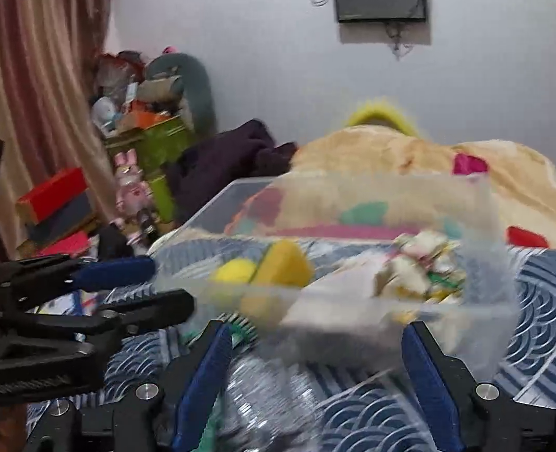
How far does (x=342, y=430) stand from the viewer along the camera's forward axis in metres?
0.16

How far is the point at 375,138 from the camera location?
75.3 centimetres

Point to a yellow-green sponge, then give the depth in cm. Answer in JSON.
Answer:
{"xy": [282, 269], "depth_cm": 23.6}

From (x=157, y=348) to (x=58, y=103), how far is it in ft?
5.92

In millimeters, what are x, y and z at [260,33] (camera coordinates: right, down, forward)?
(-116, -977, 1433)

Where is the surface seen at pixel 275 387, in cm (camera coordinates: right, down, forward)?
(-0.3, 9.7, 17.8)

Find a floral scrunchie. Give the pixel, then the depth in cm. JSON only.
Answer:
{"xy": [423, 258], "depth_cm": 18.9}

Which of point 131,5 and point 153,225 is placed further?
point 131,5

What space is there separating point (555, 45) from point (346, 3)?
37.48 inches

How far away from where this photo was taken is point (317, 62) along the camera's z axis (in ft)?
4.60

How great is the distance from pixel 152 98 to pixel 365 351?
1826mm

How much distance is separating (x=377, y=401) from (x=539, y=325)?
0.13 metres

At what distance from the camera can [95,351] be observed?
0.11 m

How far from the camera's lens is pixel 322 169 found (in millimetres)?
748

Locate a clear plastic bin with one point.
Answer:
(486, 321)

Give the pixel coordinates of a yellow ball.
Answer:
(233, 273)

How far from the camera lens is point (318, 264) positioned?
30.7cm

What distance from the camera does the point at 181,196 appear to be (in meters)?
0.79

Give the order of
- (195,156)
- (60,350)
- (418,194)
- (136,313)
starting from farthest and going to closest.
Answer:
(195,156), (418,194), (136,313), (60,350)

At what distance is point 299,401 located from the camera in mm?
174

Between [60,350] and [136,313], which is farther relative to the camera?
[136,313]
